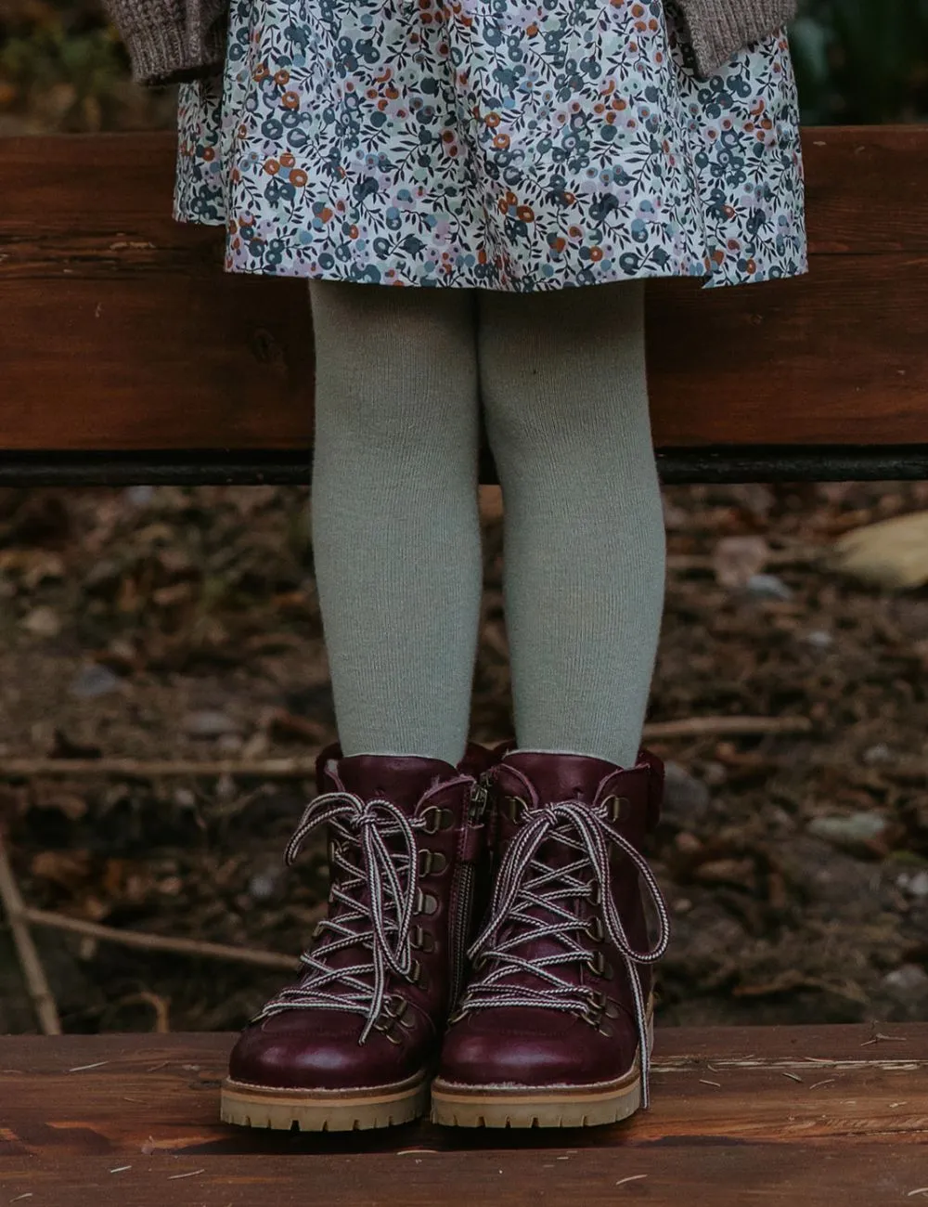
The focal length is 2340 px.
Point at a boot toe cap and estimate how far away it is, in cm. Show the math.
Pixel: (320, 1054)
Endpoints: (233, 1049), (421, 1058)
Size in pixels = √((421 - 233)² + (1058 - 1049)²) = 188 px
Real size ≈ 7.0 cm
Distance = focal length · real size / size in pixels = 2340 · 7.0 / 188 = 87.1 cm
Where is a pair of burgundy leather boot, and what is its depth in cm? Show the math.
Pixel: (465, 950)
Endpoints: (280, 1127), (660, 765)
Size in pixels = √((660 - 280)² + (1127 - 765)²) = 525 px
Real size ≈ 20.4 cm
Distance = focal length · real size / size in pixels = 2340 · 20.4 / 525 = 90.9 cm
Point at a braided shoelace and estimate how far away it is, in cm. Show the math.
Pixel: (562, 924)
Endpoints: (550, 1008), (573, 800)
Size in pixels = √((573 - 550)² + (1008 - 800)²) = 209 px
Real size ≈ 8.1 cm
Distance = focal length · real size / size in pixels = 2340 · 8.1 / 209 = 90.7 cm
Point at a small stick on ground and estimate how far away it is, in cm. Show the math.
Pixel: (160, 941)
Endpoints: (22, 915), (297, 966)
Size in pixels = √((297 - 22)² + (966 - 915)²) = 280 px
Real size ≈ 15.4 cm
Distance = focal length · real size / size in pixels = 2340 · 15.4 / 280 = 128.7 cm
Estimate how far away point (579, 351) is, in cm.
92.5
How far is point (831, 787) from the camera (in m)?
1.496
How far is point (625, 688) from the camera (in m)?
0.931
